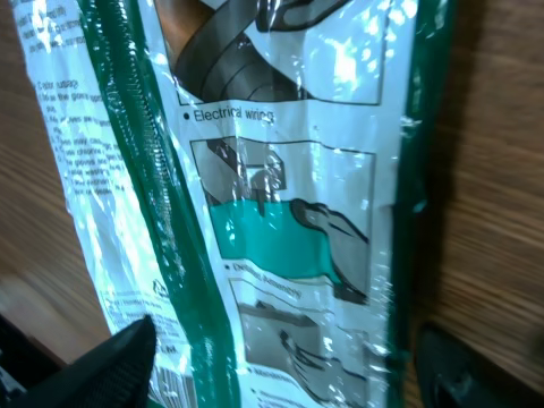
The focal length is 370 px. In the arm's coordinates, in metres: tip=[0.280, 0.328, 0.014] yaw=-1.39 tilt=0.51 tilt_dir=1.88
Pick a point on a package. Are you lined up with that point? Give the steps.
Package: pixel (239, 109)
Going straight down, the gripper lands at: (300, 315)
Gap right in the image ~ -0.016 m
Gap up in the image ~ 0.056 m
Image right, in the arm's axes = (cos(yaw), sin(yaw)) = (cos(-1.39), sin(-1.39)) = (0.180, -0.984)
Image up, in the arm's axes = (-sin(yaw), cos(yaw)) = (0.984, 0.180)
Move = gap right * image right + gap up * image up = -0.016 * (0.180, -0.984) + 0.056 * (0.984, 0.180) = (0.052, 0.026) m
Target = tip + move = (0.280, 0.328) + (0.052, 0.026) = (0.332, 0.354) m
Length of the move = sqrt(0.052**2 + 0.026**2) = 0.058 m
Lined up (within 0.02 m)? 0.058 >= 0.02, so no
